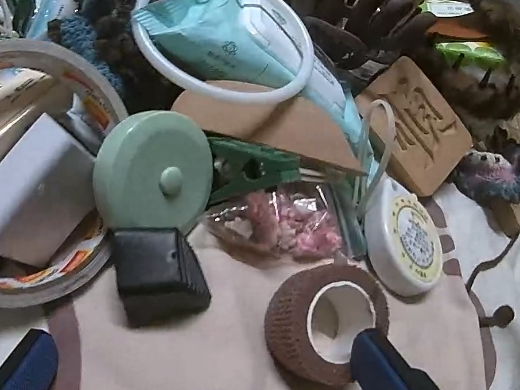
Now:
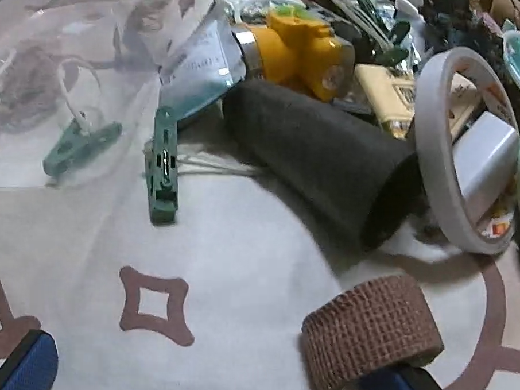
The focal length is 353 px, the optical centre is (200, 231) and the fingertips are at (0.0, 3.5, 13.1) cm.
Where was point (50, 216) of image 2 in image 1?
out of view
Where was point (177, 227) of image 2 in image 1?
out of view
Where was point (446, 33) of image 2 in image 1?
[81, 0]
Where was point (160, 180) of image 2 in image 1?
out of view
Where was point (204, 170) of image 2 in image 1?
out of view
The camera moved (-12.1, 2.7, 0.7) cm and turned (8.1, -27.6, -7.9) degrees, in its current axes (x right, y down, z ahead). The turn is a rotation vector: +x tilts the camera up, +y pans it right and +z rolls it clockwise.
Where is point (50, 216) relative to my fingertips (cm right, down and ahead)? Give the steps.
Match in image 1: out of view, so can't triangulate
Estimated depth ≈ 15.4 cm
Right of the camera ≈ -7.0 cm
Down from the camera ≈ -0.7 cm
Offset = (right, down, depth) − fingertips = (-7.0, -0.7, 15.4) − (0.0, 3.5, 13.1) = (-7.0, -4.2, 2.3) cm
If I closed now, would that point be between the fingertips? no
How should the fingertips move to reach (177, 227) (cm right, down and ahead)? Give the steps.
Match in image 1: out of view, so can't triangulate
Estimated depth ≈ 14.1 cm
Right of the camera = (x − centre x) × depth ÷ focal length = (177 − 200) × 14.1 ÷ 353 = -0.9 cm
Down from the camera = (y − centre y) × depth ÷ focal length = (227 − 231) × 14.1 ÷ 353 = -0.2 cm
Offset = (right, down, depth) − fingertips = (-0.9, -0.2, 14.1) − (0.0, 3.5, 13.1) = (-0.9, -3.7, 1.0) cm
If I closed now, would that point be between the fingertips? no
